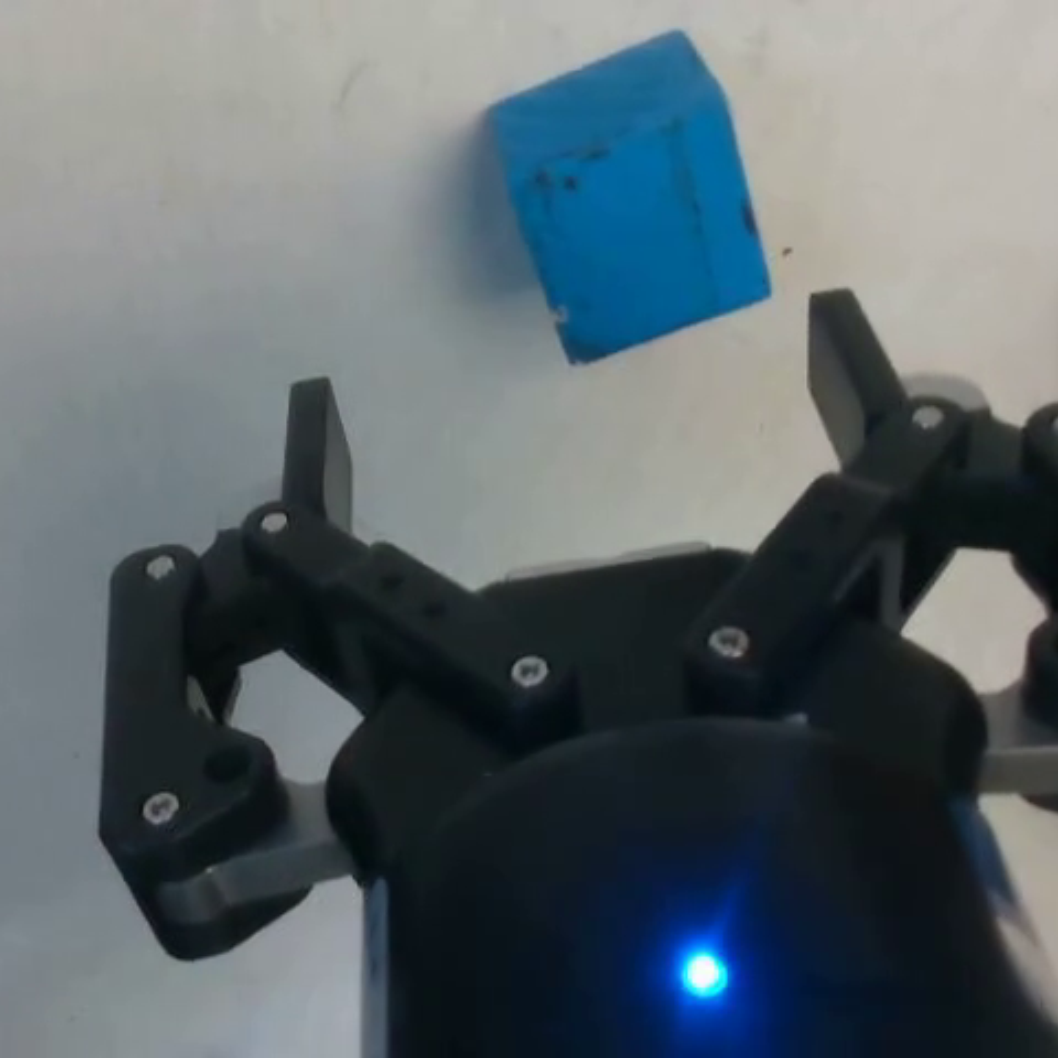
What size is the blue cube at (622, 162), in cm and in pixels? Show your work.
Actual size ≈ 6.6 cm
Edges: (588, 67), (681, 324)
Size in the image = √((681 − 588)² + (324 − 67)²) = 273 px
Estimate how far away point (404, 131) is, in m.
0.332
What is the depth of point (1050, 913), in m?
0.518
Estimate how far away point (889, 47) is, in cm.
32.5
